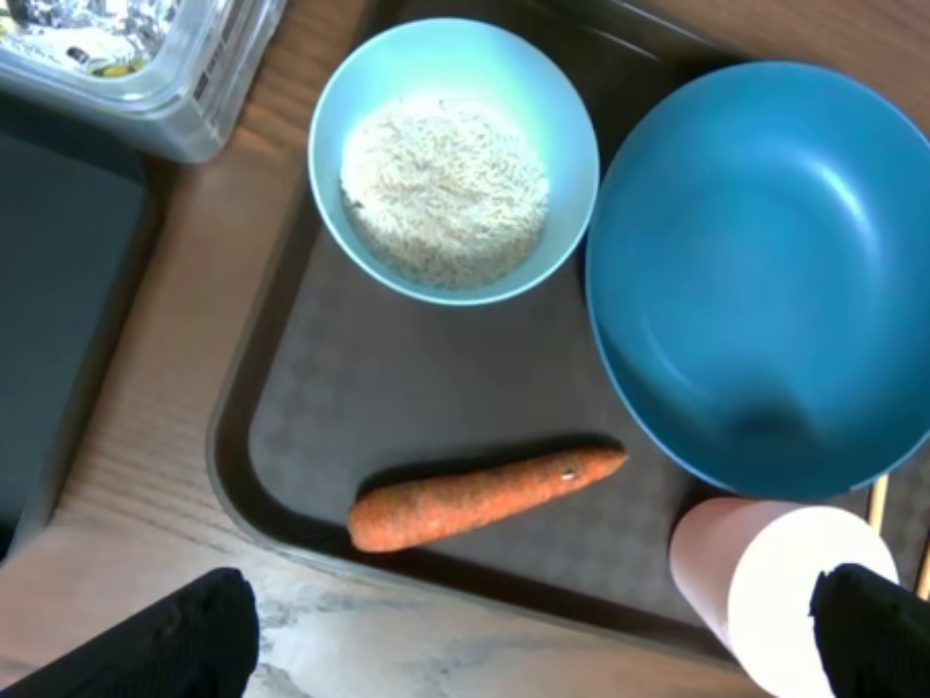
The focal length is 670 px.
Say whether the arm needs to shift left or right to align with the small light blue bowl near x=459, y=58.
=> Left
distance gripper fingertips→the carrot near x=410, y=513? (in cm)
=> Around 20 cm
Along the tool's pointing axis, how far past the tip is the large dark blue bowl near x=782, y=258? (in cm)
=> Around 27 cm
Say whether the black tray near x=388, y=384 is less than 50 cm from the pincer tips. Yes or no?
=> Yes
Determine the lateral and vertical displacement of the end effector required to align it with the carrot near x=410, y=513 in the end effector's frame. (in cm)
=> 5 cm left, then 11 cm down
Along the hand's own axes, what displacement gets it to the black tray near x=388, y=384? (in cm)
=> 7 cm left, then 7 cm down, then 20 cm forward
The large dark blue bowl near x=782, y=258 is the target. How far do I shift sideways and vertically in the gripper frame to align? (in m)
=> 0.13 m right, then 0.03 m down
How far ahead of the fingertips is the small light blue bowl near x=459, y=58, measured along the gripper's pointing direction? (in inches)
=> Around 10 in
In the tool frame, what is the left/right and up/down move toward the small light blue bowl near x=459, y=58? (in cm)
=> 3 cm left, then 7 cm up
